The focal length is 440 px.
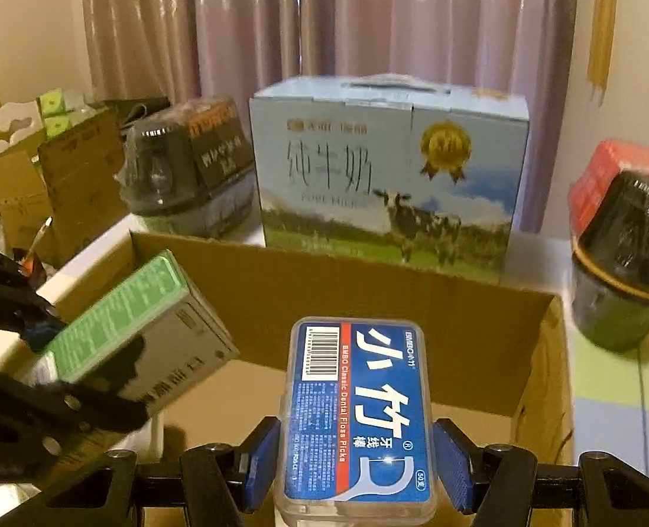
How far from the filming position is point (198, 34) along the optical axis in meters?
1.403

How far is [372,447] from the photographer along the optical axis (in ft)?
0.411

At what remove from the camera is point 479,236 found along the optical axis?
0.417 metres

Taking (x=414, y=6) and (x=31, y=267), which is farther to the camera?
(x=414, y=6)

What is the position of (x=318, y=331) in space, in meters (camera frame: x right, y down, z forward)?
(-0.002, 0.024, 0.158)

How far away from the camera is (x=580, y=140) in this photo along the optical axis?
900 millimetres

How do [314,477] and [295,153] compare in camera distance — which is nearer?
[314,477]

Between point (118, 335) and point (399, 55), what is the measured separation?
1.357m

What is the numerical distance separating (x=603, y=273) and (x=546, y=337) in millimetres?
158

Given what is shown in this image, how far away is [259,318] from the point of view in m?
0.350

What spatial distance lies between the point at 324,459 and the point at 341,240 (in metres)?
0.369

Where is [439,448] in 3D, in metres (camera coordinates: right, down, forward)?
(0.034, 0.054, 0.118)

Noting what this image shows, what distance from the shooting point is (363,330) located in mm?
158

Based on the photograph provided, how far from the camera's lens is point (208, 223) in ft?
1.759

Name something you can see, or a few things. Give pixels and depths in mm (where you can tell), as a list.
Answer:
- clear floss case (359,422)
- milk carton (388,173): 420 mm

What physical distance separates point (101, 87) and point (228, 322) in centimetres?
182.3

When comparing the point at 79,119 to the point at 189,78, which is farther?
the point at 189,78

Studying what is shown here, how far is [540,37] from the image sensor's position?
1.033 metres
